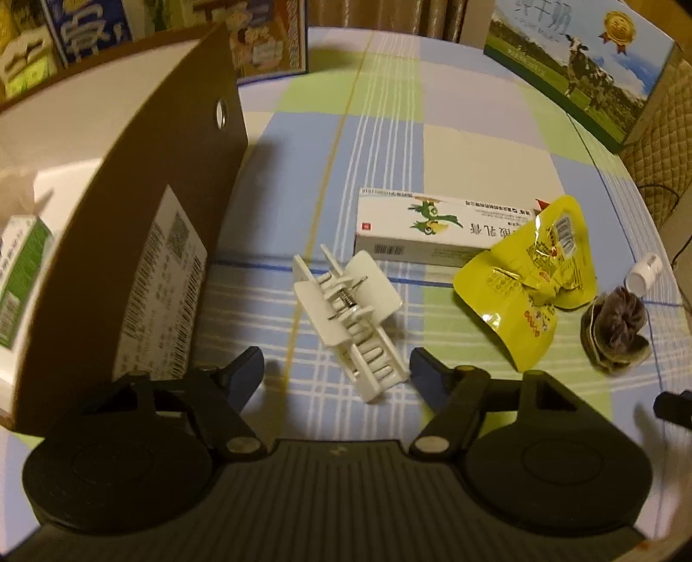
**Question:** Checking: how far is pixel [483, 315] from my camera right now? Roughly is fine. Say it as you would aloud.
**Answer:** Seventeen centimetres.

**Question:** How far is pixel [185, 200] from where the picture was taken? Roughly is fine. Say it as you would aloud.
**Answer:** Fifteen centimetres.

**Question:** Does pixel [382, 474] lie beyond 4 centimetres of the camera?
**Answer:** Yep.

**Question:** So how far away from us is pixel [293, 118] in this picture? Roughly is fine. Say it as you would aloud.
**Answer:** Twenty-eight centimetres.

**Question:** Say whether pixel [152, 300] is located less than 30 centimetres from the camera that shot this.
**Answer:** Yep.

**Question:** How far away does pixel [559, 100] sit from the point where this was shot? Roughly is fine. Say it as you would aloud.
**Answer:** Thirty-three centimetres.

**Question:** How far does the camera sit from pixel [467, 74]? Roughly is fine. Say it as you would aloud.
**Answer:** Thirty-five centimetres.

